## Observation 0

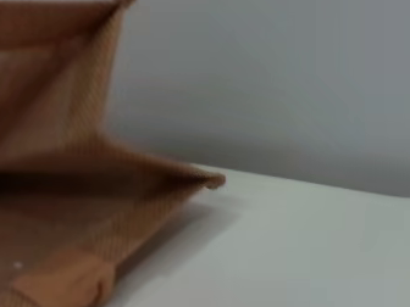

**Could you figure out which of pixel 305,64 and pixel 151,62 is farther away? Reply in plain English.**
Pixel 151,62 is more distant.

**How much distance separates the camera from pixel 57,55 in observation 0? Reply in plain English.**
I'd estimate 42.3 cm.

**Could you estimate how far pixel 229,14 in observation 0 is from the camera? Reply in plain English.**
Roughly 47.8 cm.

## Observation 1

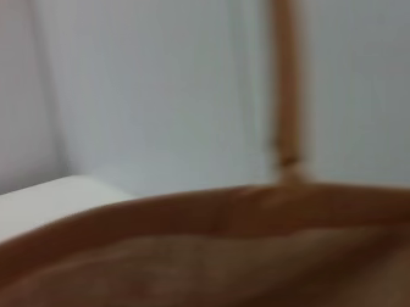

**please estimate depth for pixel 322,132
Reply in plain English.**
It's roughly 56.2 cm from the lens.

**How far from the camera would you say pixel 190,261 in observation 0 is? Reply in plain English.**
40.7 cm from the camera.

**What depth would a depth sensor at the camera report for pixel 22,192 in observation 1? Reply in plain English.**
Somewhere near 95.4 cm.

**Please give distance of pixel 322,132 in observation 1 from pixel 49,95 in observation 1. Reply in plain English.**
Somewhere around 49.6 cm.

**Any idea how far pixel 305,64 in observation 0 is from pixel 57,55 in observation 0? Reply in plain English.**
They're about 15.2 cm apart.

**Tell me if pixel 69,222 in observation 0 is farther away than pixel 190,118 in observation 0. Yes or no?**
No

